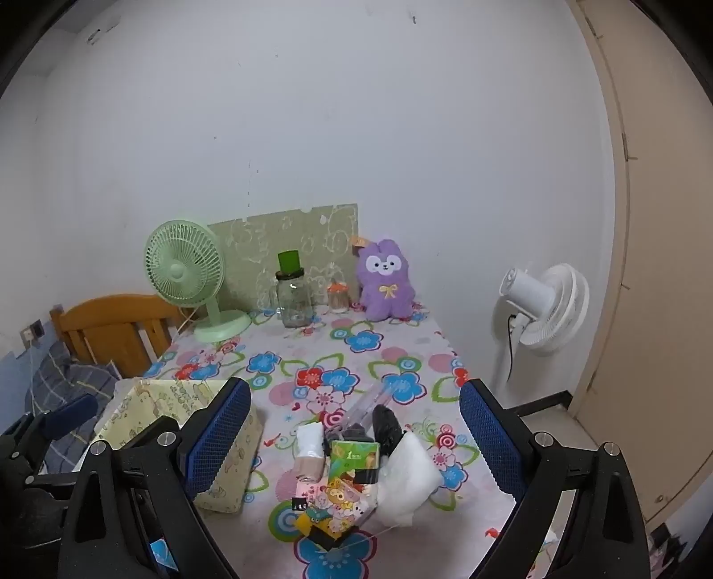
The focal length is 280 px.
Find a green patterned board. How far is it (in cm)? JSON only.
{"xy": [251, 242], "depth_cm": 74.3}
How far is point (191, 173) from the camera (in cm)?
64.2
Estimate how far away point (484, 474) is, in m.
0.26
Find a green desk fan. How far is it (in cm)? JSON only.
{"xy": [184, 262], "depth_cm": 52.0}
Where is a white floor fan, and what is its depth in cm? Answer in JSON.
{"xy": [553, 304], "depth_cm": 62.7}
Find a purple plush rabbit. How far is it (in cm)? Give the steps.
Location: (382, 268)
Endpoints: (360, 283), (408, 277)
Size in pixels = √((408 − 360)² + (283 − 277)²) = 48 px
Actual size ≈ 12.2 cm
Depth = focal length × actual size ÷ size in pixels = 280 × 12.2 ÷ 48 = 71.2 cm
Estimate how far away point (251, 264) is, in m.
0.77
